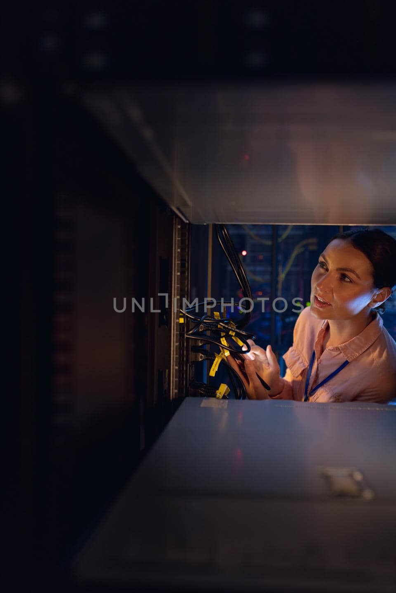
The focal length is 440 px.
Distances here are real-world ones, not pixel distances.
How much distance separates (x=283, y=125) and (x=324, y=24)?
15 cm

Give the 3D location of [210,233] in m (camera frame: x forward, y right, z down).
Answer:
(2.79, 0.08, -0.40)

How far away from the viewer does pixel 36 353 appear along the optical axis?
37cm

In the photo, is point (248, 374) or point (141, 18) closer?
point (141, 18)

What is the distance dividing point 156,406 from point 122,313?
316 millimetres

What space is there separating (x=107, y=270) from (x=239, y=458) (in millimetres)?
320

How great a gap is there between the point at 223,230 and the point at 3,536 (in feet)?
3.46

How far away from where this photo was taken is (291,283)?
214 inches

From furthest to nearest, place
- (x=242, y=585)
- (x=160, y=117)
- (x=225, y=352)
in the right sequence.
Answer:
(x=225, y=352), (x=160, y=117), (x=242, y=585)

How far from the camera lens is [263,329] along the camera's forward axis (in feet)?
18.3

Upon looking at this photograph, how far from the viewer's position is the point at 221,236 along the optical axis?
132cm

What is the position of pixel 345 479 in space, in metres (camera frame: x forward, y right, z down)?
(0.54, 0.19, 0.23)

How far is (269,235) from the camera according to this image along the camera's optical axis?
527 cm

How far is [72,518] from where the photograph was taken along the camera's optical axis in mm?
448

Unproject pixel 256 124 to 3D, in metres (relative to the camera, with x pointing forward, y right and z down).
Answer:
(0.51, 0.07, -0.20)

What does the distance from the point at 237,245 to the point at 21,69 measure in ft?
15.9

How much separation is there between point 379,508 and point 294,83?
439mm

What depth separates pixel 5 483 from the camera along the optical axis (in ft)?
1.23

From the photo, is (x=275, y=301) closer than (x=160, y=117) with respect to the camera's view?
No

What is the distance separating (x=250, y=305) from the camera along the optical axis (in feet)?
4.29

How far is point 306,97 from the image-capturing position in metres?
0.41

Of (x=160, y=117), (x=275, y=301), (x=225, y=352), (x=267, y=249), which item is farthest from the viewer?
(x=267, y=249)

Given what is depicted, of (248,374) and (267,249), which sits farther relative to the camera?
(267,249)
